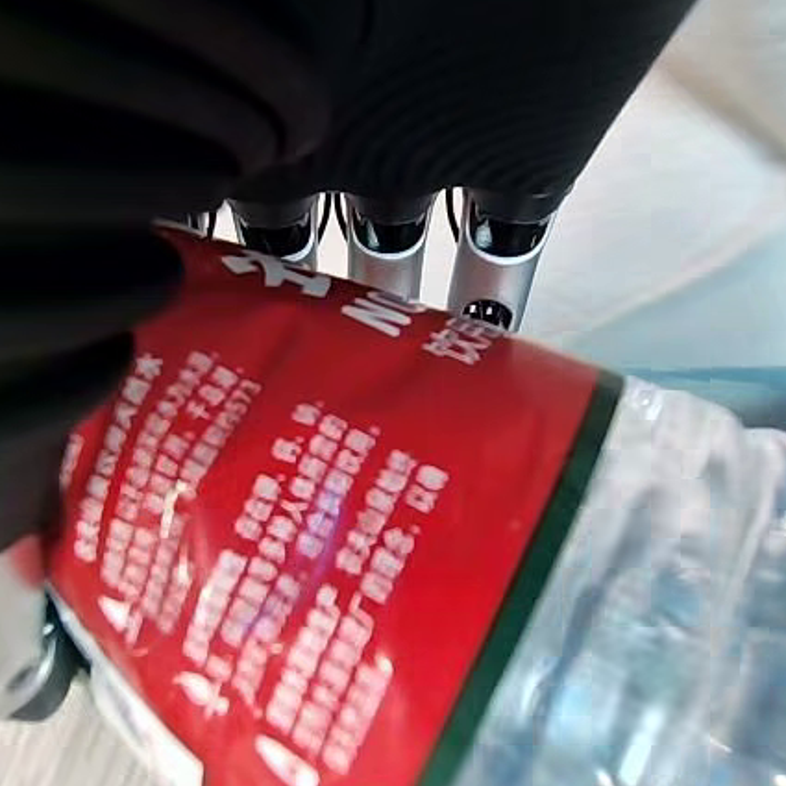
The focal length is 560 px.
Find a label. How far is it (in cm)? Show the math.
Position in the image: (315, 528)
Edge pixels: (202, 764), (397, 299)
Span in pixels = √((397 − 202)² + (764 − 299)²) = 504 px
True span ≈ 7.2 cm
Distance = focal length × true span ÷ span in pixels = 560 × 7.2 ÷ 504 = 8.0 cm
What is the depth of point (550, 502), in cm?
7.2
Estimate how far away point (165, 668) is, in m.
0.074
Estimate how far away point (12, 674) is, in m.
0.087
